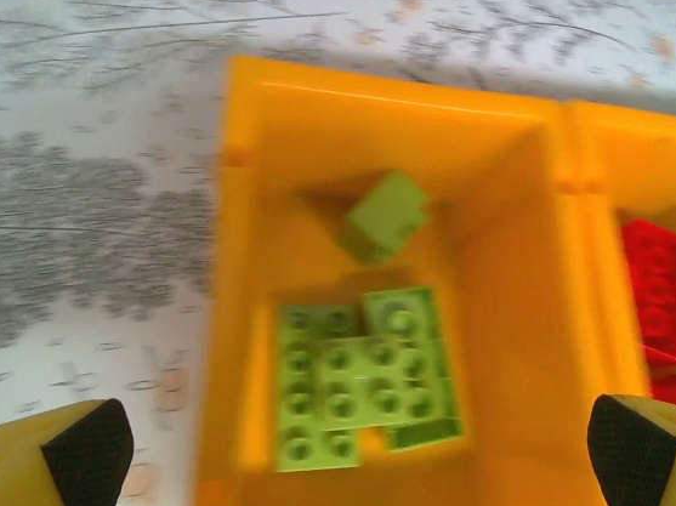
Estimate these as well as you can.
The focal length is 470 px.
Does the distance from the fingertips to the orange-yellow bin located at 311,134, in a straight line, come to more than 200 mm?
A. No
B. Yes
A.
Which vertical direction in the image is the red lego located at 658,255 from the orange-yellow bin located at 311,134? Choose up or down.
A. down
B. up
A.
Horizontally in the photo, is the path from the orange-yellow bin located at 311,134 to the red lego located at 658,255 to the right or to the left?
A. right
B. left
A.
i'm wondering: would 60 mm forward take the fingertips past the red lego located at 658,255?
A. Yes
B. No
B.
